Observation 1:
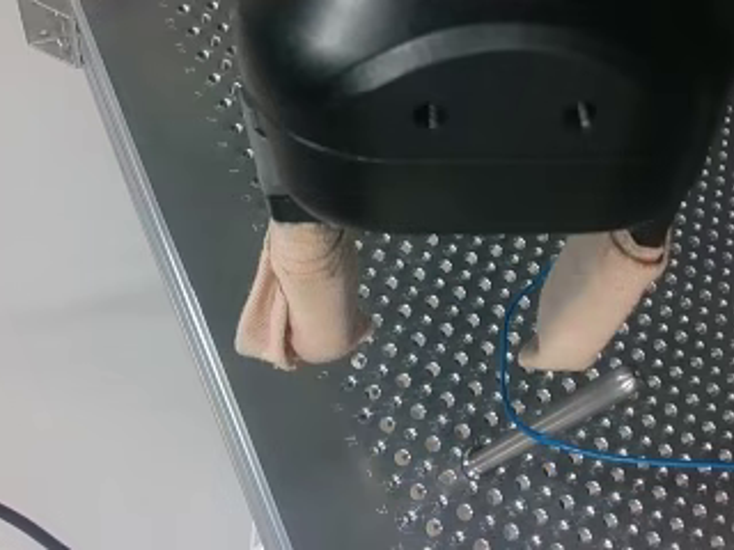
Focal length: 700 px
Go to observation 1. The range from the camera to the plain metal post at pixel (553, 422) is 30 cm.
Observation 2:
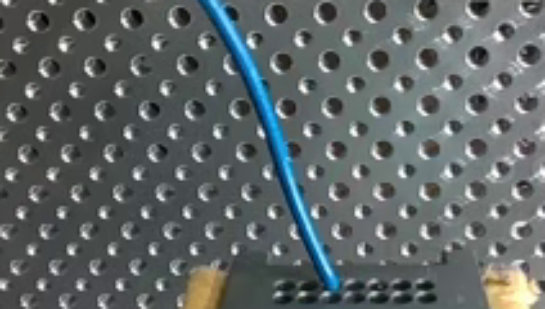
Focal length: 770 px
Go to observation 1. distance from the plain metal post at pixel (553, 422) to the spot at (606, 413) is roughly 14 cm
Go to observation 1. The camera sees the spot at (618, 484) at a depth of 40 cm.
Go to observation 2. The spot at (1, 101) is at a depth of 35 cm.
